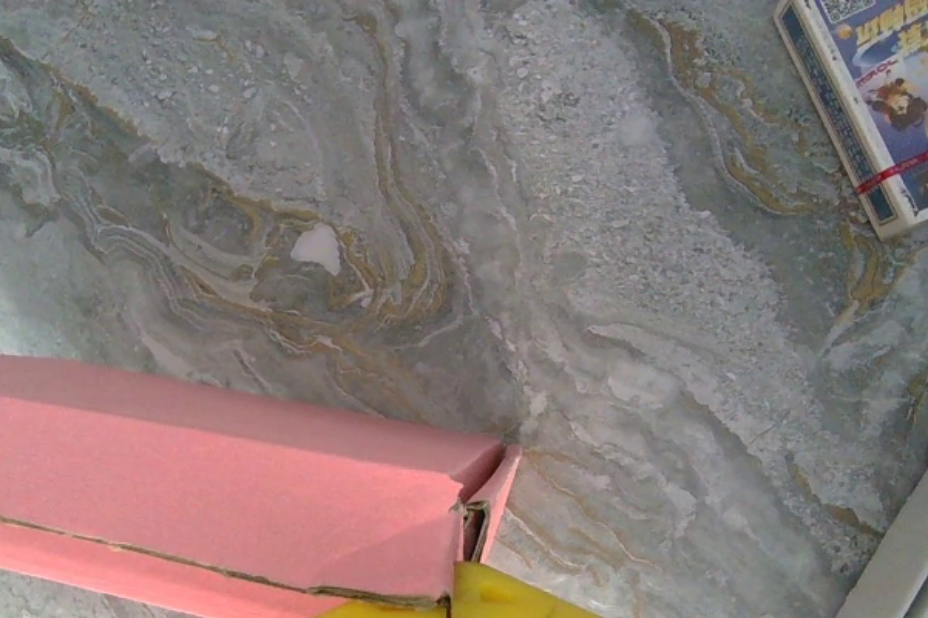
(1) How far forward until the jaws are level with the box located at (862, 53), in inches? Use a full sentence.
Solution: To be level with the box located at (862, 53), the gripper must still advance 5.7in.
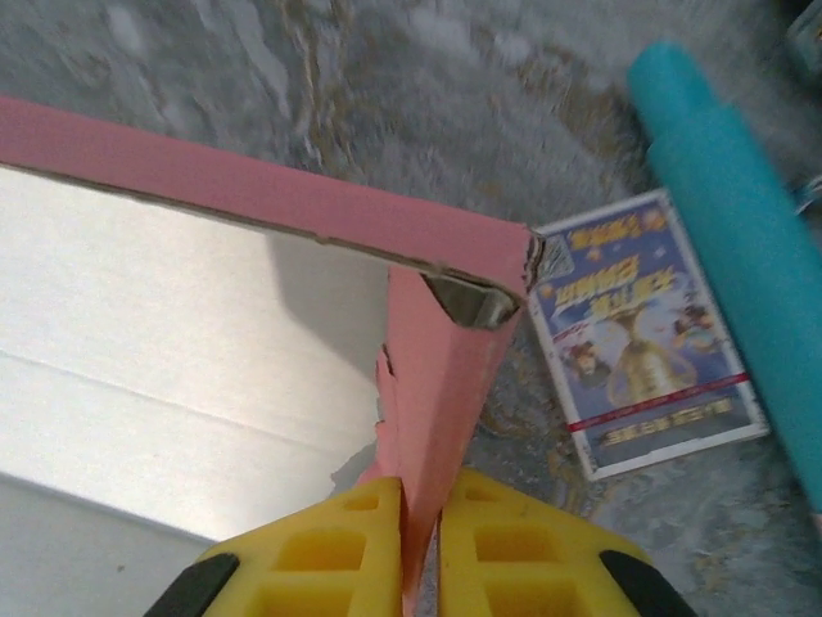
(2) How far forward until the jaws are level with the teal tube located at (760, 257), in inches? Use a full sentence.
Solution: To be level with the teal tube located at (760, 257), the gripper must still advance 3.2in.
